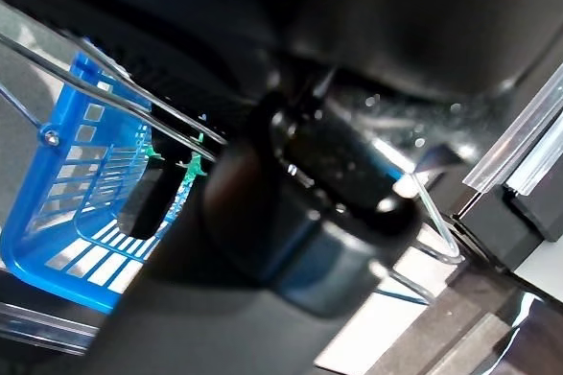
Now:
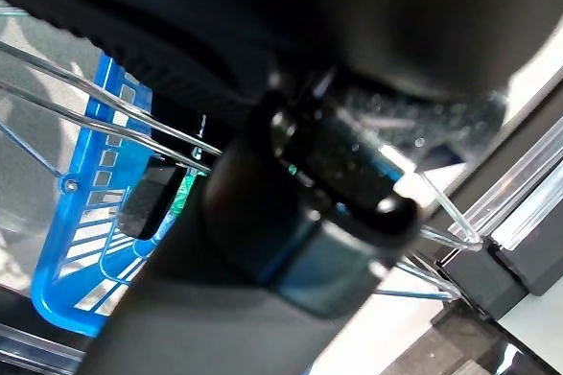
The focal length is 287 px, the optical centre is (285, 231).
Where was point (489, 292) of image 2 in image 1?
[505, 241]
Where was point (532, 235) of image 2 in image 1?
[547, 178]
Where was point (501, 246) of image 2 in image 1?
[516, 193]
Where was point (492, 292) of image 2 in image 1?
[508, 242]
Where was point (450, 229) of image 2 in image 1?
[464, 181]
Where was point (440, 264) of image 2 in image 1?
[457, 216]
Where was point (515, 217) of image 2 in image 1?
[528, 162]
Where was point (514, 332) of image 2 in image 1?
[531, 280]
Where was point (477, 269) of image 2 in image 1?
[493, 218]
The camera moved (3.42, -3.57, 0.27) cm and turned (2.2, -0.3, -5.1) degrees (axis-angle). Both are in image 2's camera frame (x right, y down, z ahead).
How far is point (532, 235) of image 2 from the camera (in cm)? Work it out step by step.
Same point in image 1: (547, 178)
Lens distortion: small
Without the rotation = (547, 178) rotated by (-2.2, 0.3, 5.1) degrees = (552, 213)
Parallax in y = 213 − 235 = -22 px
Pixels from centre = 213 − 231 = -18 px
Depth = (focal length × move down − pixels from centre × move ahead) / parallax = (287 × (-3.57) − (-18) × 0.27) / (-22) = (-1024.59 − (-4.86)) / (-22) = -1019.73 / (-22) = 46.4 cm
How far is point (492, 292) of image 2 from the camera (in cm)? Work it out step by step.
Same point in image 1: (508, 242)
Lens distortion: small
Without the rotation = (508, 242) rotated by (-2.2, 0.3, 5.1) degrees = (509, 273)
Parallax in y = 273 − 292 = -19 px
Pixels from centre = 273 − 231 = 42 px
Depth = (focal length × move down − pixels from centre × move ahead) / parallax = (287 × (-3.57) − 42 × 0.27) / (-19) = (-1024.59 − 11.34) / (-19) = -1035.93 / (-19) = 54.5 cm
